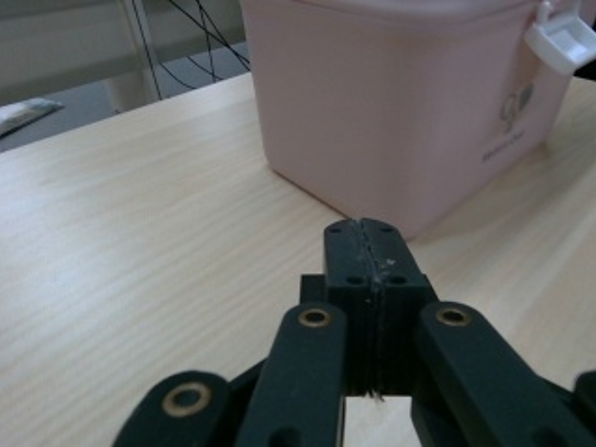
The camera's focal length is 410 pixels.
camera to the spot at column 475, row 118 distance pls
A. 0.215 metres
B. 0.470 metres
A. 0.215 metres
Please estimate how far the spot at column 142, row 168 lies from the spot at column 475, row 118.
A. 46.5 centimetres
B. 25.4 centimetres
B. 25.4 centimetres
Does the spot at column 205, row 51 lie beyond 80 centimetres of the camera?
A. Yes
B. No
A. Yes
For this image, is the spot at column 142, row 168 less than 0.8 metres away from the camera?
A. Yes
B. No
A. Yes
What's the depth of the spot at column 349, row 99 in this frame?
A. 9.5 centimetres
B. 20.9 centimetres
B. 20.9 centimetres
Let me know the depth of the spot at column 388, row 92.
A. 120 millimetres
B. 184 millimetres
B. 184 millimetres
